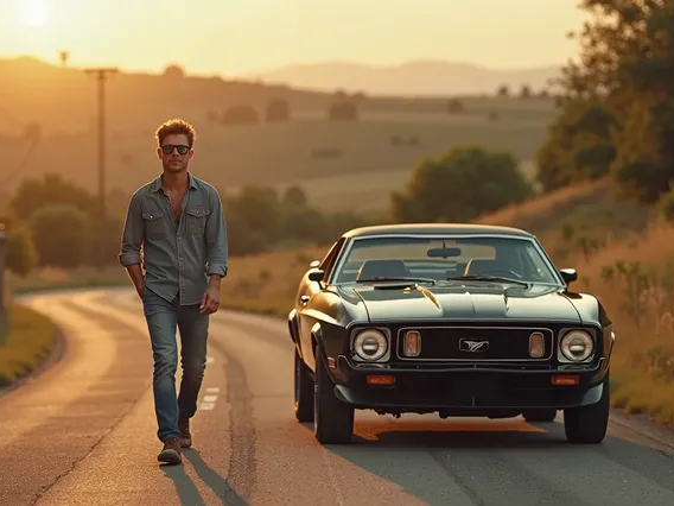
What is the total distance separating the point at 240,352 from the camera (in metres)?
26.6

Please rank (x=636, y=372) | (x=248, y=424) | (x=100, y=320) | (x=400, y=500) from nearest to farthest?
(x=400, y=500)
(x=248, y=424)
(x=636, y=372)
(x=100, y=320)

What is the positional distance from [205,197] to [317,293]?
2027 millimetres

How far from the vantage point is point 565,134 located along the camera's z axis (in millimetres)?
79744

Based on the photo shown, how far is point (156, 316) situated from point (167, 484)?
4.96 ft

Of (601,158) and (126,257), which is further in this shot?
(601,158)

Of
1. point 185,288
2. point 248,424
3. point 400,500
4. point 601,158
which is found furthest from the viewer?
point 601,158

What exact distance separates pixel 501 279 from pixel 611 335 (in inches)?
50.0

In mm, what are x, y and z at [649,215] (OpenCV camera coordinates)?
(10161, -1215, 57078)

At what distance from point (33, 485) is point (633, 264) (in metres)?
14.7

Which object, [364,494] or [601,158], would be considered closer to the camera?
[364,494]

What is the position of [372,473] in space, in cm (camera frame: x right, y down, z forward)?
(21, 133, 1060)

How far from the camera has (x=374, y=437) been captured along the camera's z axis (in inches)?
504

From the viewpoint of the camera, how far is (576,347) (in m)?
11.7

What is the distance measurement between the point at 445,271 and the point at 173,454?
3.26 meters

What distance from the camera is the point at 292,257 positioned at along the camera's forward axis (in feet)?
252

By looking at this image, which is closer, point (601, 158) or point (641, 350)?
point (641, 350)

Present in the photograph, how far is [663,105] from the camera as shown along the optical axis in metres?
54.2

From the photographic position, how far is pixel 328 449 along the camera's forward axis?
11.9 m

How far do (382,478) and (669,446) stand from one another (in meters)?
2.98

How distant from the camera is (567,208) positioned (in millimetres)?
63728

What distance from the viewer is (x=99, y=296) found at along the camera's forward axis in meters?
70.7

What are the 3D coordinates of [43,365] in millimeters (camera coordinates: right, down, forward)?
(-4450, 1699, 26410)
